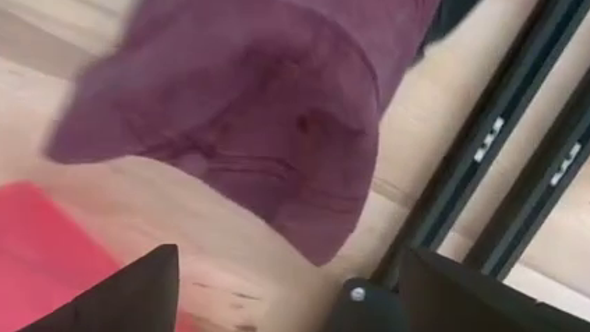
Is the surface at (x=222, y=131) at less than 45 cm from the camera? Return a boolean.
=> True
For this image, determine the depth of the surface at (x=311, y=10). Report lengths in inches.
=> 8.0 in
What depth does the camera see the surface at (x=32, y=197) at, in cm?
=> 26.4 cm
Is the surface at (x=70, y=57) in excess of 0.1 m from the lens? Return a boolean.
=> True
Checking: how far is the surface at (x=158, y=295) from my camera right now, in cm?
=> 8.2 cm
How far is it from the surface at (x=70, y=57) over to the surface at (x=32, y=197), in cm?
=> 8.9 cm
